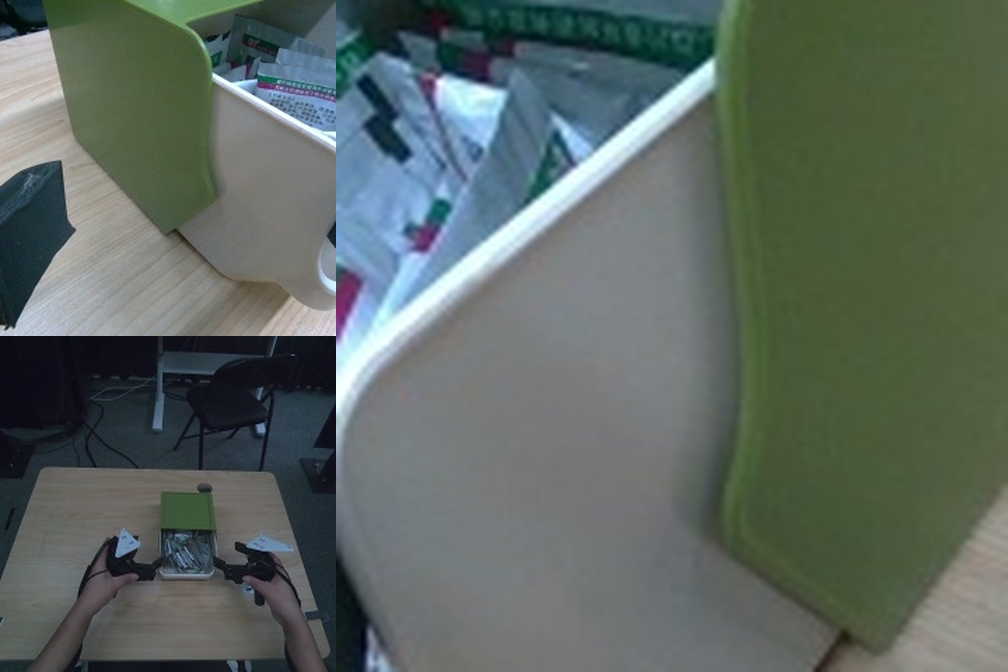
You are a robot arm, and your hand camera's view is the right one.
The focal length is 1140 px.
Tell me the distance between the camera and pixel 784,301. Answer in metres. No need to be exact. Format: JSON
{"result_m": 0.12}
For this image, determine the depth of the drawer wall at 553,522. Answer in metres. No need to be exact. Format: JSON
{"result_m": 0.10}
The drawer wall at 553,522 to pixel 968,133, how far in metres? No need to be exact. Format: JSON
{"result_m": 0.08}
Depth to the sleeve at 973,149, please. Answer in metres. No need to be exact. Format: JSON
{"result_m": 0.15}
For this image, determine the depth of pixel 973,659. Answer in metres. No need to be exact. Format: JSON
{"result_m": 0.19}
I need to know which of pixel 811,207 and pixel 968,133 is farther from the camera. Format: JSON
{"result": "pixel 968,133"}
i need the depth for pixel 596,307
Answer in metres. No need to be exact. Format: JSON
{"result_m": 0.09}
